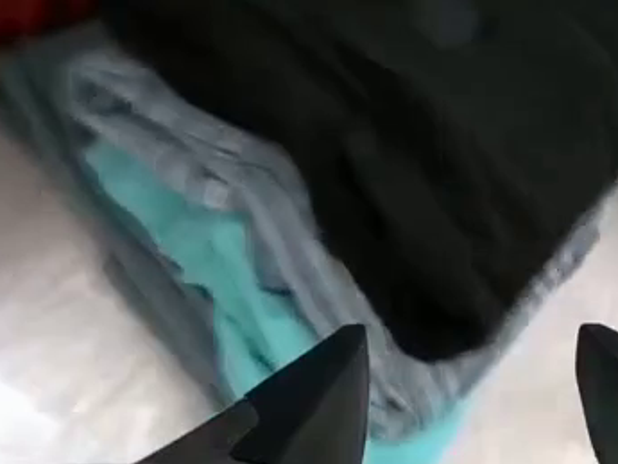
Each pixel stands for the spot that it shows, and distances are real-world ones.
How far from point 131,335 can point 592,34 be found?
11.01 inches

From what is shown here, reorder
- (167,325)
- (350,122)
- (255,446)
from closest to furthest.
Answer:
(255,446) → (350,122) → (167,325)

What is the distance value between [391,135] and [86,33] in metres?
0.174

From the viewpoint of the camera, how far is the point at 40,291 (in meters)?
0.302

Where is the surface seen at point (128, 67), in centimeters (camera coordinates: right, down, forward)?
(-7.2, -6.8, 25.9)

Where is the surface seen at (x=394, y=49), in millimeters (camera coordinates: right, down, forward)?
(35, -73, 233)

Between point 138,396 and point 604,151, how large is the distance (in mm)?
255

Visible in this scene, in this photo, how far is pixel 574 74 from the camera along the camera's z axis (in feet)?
0.863

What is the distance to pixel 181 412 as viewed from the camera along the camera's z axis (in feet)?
0.989

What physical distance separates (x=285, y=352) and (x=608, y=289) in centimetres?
31.9

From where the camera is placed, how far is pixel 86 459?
0.924 ft

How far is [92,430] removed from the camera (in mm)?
286

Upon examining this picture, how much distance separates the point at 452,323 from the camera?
0.222m

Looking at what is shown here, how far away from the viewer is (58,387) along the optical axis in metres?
0.289

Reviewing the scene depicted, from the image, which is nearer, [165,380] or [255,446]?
[255,446]

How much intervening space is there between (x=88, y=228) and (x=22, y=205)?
0.031 metres

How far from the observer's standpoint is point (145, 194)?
0.886 feet

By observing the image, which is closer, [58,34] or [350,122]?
[350,122]

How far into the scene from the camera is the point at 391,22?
0.243 meters

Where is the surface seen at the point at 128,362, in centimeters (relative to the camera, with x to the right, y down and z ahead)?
(-8.6, 6.4, 30.2)

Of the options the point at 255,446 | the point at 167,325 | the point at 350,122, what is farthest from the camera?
the point at 167,325

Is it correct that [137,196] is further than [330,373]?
Yes

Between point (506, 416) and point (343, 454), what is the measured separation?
0.320 meters
